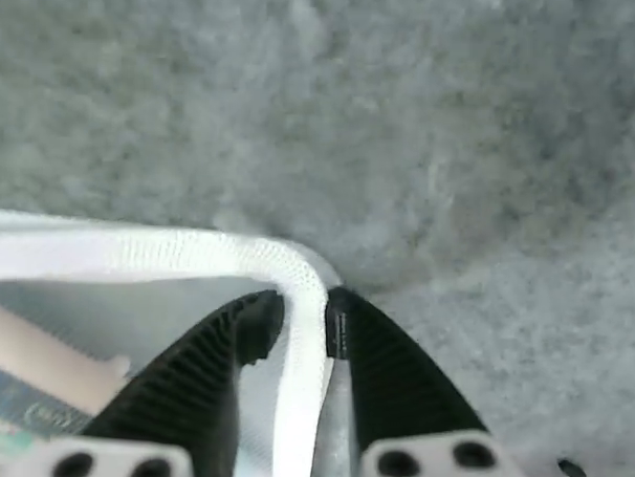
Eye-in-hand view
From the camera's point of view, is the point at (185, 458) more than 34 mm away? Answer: Yes
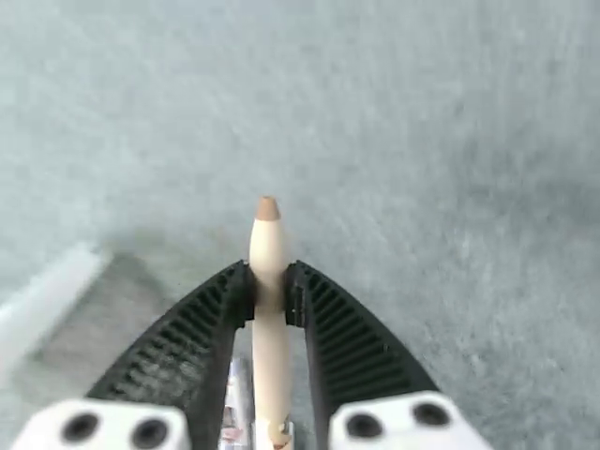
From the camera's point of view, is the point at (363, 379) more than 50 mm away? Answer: Yes
